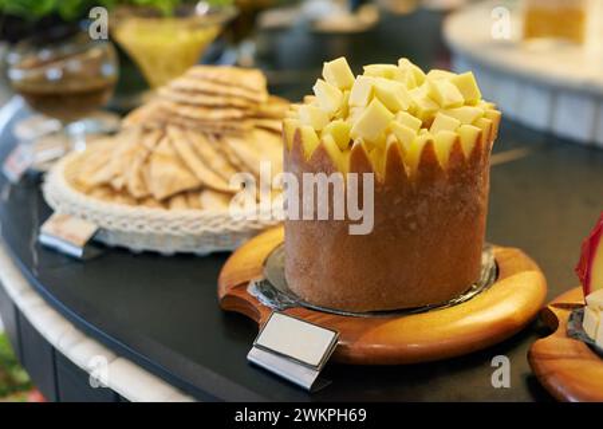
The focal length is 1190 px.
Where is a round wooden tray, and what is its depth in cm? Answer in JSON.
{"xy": [401, 330], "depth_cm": 113.4}
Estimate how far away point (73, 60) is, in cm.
183.8
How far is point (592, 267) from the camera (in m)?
1.135
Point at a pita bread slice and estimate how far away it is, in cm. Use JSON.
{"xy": [217, 89], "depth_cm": 151.5}
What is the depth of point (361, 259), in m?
1.159
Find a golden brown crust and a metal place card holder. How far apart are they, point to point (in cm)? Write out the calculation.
Golden brown crust: at (399, 233), depth ≈ 114.7 cm
Metal place card holder: at (294, 350), depth ≈ 111.6 cm
Difference in the image plane ≈ 14.9 cm
Depth difference = 114.7 − 111.6 = 3.1 cm
Distance = √(difference in the image plane² + depth difference²) = √(14.9² + 3.1²) = 15.2 cm
